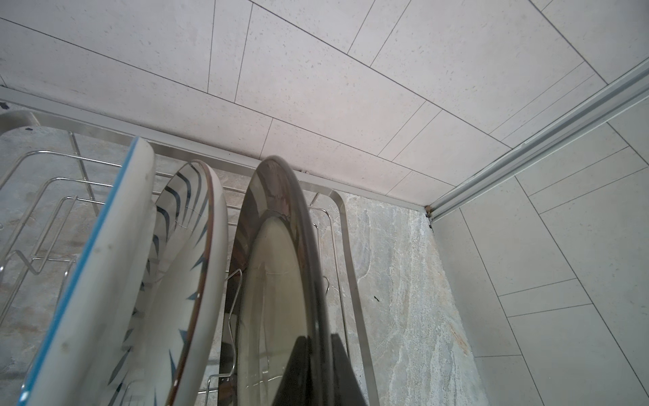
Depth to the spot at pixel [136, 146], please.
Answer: 113 mm
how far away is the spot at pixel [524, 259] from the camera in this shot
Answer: 434 mm
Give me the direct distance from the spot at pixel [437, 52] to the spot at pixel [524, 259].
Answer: 390 mm
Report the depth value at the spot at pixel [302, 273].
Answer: 76 mm
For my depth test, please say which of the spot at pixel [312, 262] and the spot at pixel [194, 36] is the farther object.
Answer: The spot at pixel [194, 36]
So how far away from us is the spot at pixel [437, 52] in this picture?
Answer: 303 mm
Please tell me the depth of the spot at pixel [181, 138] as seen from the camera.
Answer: 373 mm
